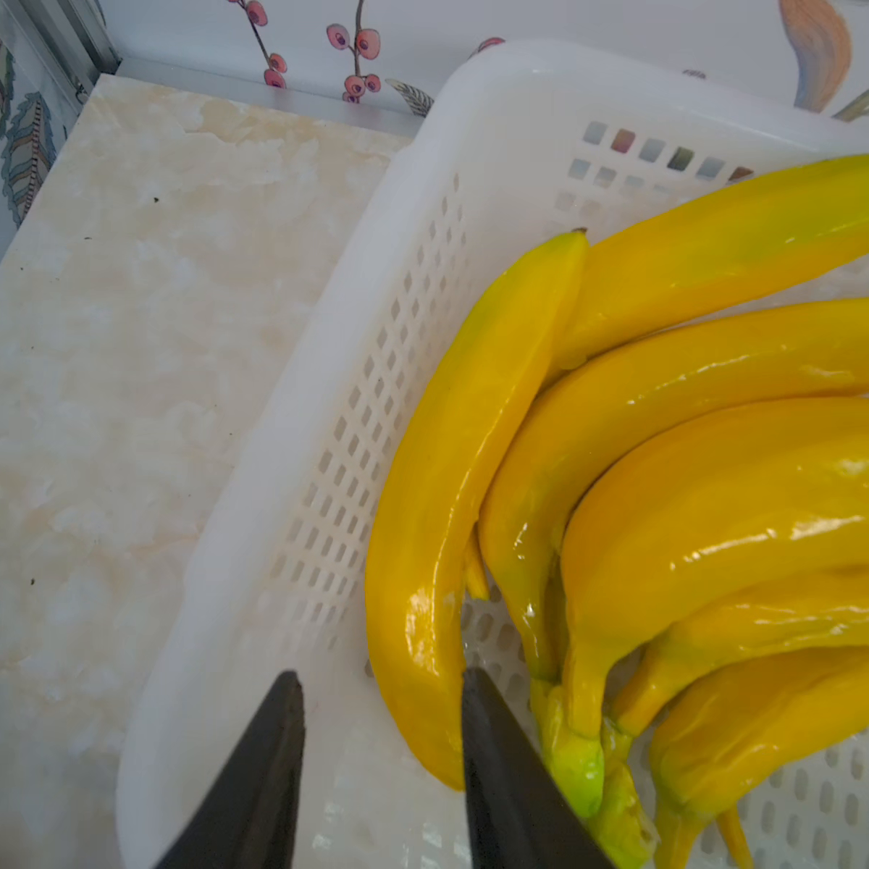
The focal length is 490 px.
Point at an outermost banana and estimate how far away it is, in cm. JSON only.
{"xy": [455, 489], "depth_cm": 16.1}
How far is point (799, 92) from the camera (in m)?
0.245
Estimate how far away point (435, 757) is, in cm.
17.2
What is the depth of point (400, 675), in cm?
17.2
